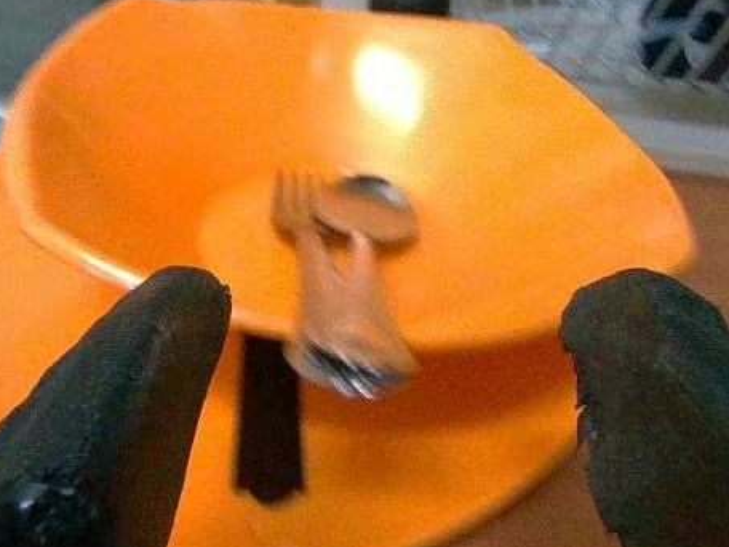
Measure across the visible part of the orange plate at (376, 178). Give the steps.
Actual size ~ 18.0 cm
Opposite edges: (2, 147), (679, 204)
Apparent size = sqrt((679 - 2)**2 + (204 - 147)**2) = 679 px
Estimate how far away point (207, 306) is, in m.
0.10
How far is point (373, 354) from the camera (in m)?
0.10
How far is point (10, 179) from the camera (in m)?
0.15
